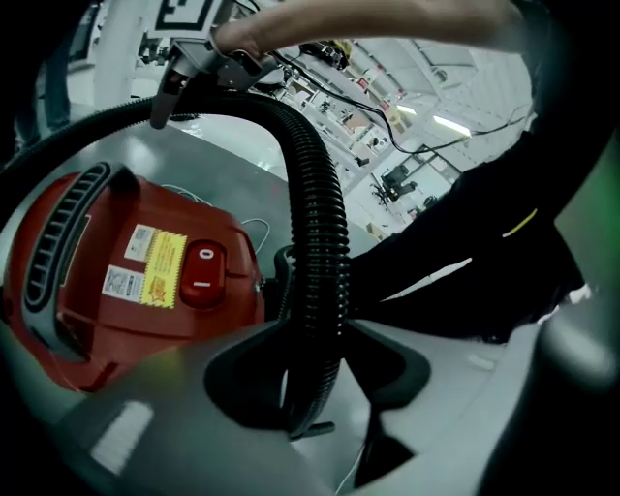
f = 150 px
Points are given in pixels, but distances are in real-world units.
Prompt: Straight-line distance, point (x=316, y=280) to point (x=257, y=236)?
Response: 62.2 centimeters

Prompt: Which one is farther, camera-wise: point (x=316, y=280) or point (x=310, y=114)?
Response: point (x=310, y=114)

Prompt: Tell me how far into the scene point (x=234, y=174) sits, measured from the camera.
Response: 73.2 centimeters

Prompt: I'm trying to figure out how much farther back point (x=385, y=153) is than point (x=180, y=271). Any idea?
Response: 77.9 centimeters

Prompt: need distance point (x=310, y=114) to point (x=234, y=174)
Response: 102.3 centimeters

